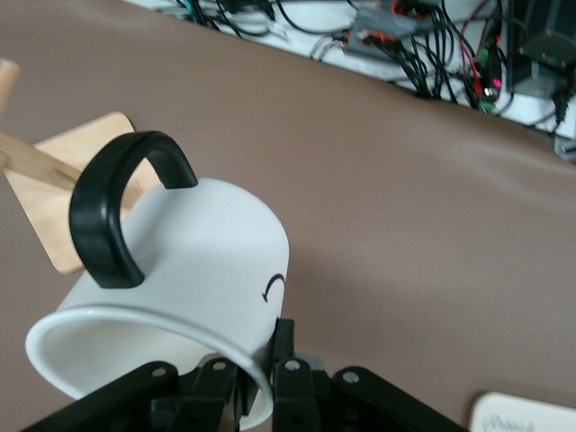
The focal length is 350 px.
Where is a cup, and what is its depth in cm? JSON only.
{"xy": [181, 285], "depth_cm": 12.9}
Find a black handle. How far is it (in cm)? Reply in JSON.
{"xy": [96, 195], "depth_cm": 10.5}
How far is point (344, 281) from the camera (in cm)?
50.9
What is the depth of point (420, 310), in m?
0.53
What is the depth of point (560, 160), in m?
0.60
